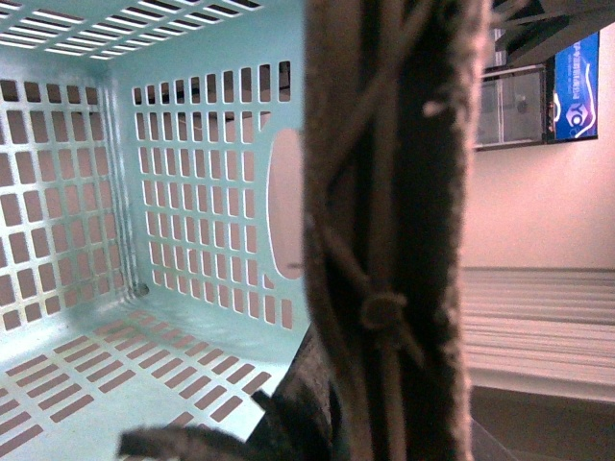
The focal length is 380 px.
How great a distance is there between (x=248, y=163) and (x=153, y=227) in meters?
0.114

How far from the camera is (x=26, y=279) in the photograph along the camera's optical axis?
0.278 metres

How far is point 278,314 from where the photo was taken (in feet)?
0.925

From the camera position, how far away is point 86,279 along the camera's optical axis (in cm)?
31.3

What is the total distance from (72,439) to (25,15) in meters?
0.237

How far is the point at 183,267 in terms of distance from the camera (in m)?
0.329

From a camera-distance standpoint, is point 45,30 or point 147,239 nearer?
point 45,30

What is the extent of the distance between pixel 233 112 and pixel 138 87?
88mm

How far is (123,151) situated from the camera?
1.033ft

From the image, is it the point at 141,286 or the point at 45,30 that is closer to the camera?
the point at 45,30

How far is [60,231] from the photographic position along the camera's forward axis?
0.291m

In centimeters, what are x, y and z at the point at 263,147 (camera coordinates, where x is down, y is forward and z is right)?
(-5.7, 25.1, -2.8)

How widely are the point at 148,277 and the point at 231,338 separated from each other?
0.106 m

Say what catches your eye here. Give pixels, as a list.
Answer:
- brown ribbed handle [384,192]

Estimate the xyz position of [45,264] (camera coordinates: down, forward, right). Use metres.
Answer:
(0.022, 0.287, -0.197)

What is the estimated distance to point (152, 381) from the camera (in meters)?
0.264

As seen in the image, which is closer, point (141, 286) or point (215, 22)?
point (215, 22)

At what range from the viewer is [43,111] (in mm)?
270
